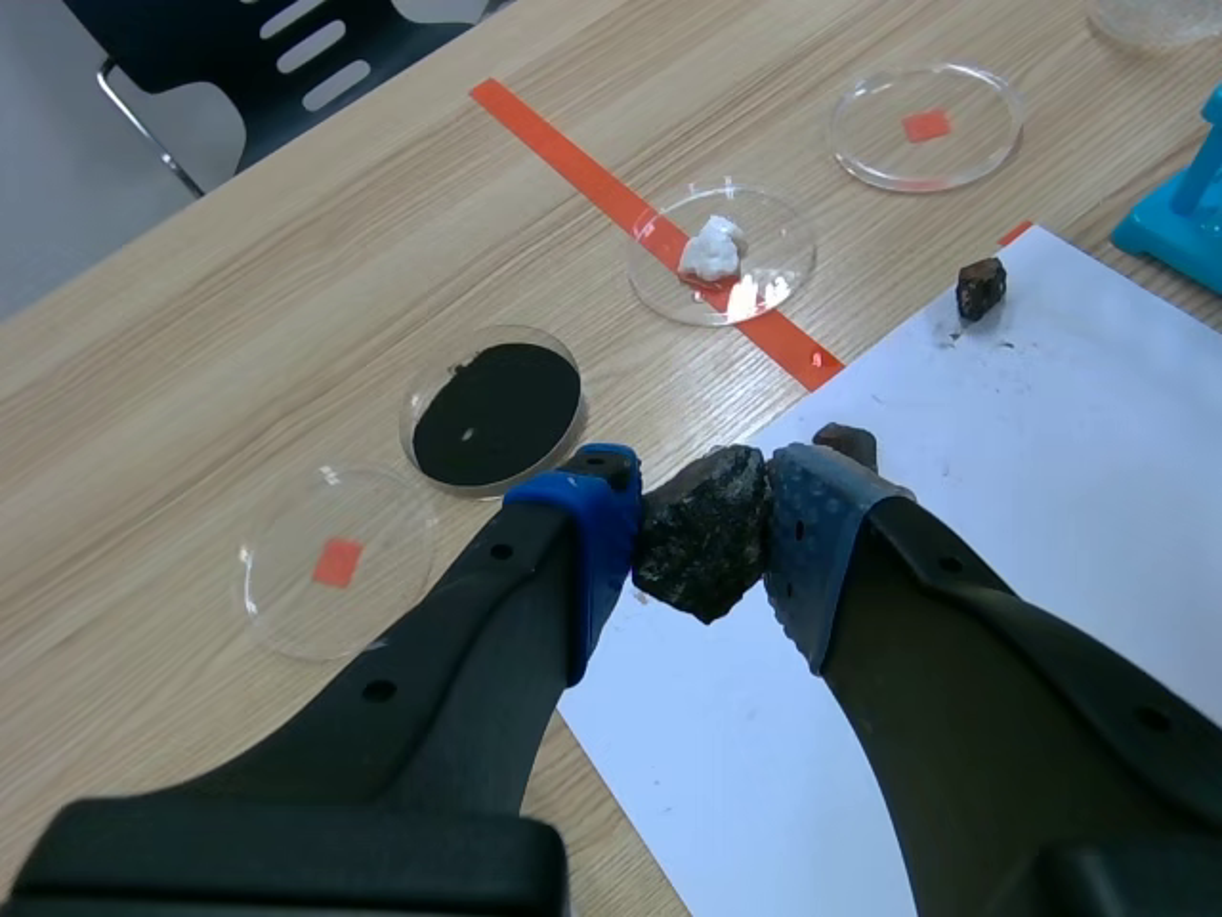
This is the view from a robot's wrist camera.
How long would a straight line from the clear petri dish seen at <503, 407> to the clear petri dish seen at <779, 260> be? 14.8 cm
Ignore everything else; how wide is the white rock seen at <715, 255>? 2.5 cm
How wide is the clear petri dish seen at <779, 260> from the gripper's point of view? 9.0 cm
